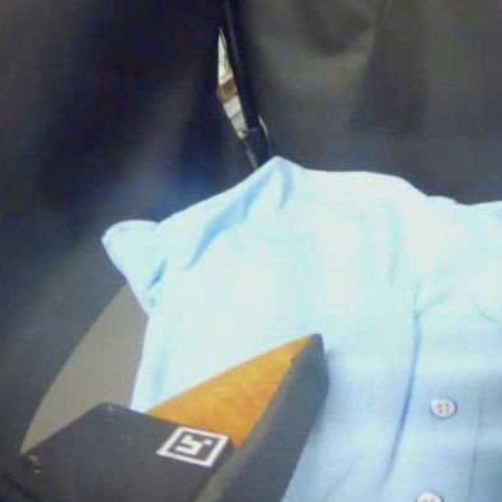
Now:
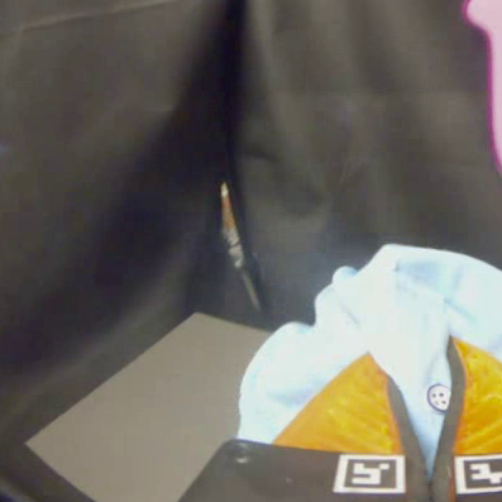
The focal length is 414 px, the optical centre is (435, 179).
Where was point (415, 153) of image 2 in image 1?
out of view
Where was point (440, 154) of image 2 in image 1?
out of view
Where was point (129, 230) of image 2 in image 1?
[97, 88]
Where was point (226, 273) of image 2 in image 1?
[229, 147]
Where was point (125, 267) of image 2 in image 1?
[92, 147]
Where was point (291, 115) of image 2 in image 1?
out of view
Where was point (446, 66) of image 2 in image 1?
out of view
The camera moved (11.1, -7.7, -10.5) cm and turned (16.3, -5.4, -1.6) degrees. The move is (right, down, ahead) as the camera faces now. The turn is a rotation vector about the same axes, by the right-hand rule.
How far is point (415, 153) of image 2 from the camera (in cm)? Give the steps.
In image 1: out of view, so can't triangulate
Depth ~ 48.0 cm
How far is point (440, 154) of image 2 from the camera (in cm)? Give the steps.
In image 1: out of view, so can't triangulate
Depth ~ 47.5 cm
